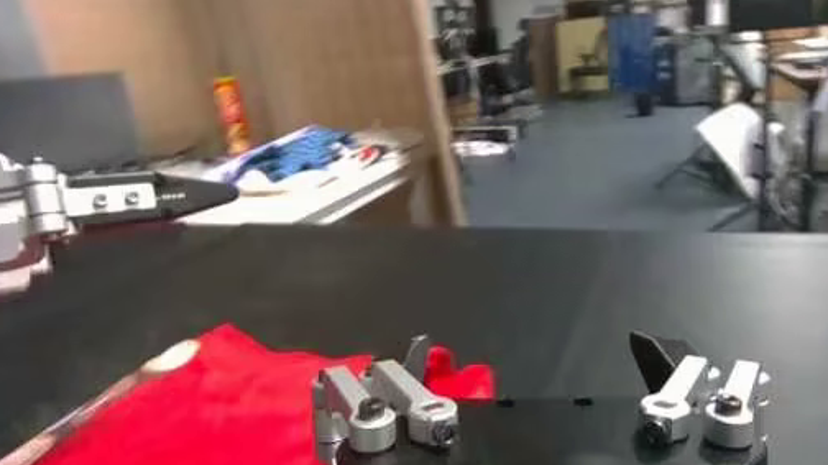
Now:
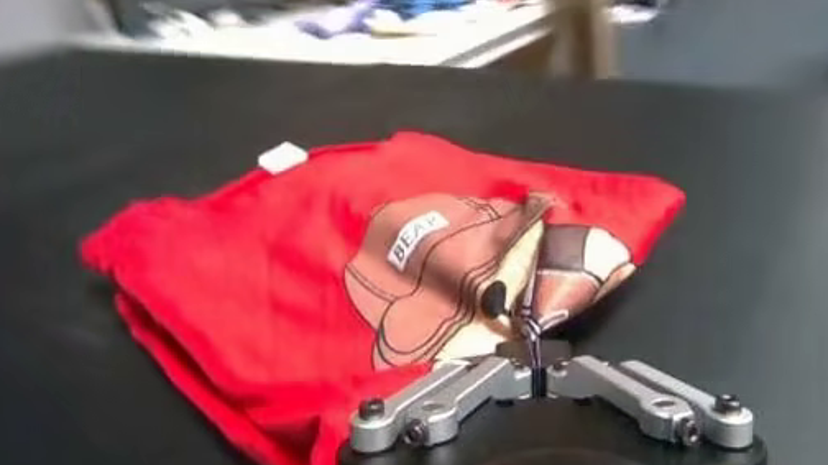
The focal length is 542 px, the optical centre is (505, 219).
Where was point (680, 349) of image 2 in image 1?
hidden
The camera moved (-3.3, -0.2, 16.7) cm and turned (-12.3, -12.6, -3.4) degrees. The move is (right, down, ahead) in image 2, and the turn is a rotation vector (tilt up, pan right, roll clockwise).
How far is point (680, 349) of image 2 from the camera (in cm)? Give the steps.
Same point in image 1: hidden, so can't triangulate
Depth by eye ≈ 21.9 cm
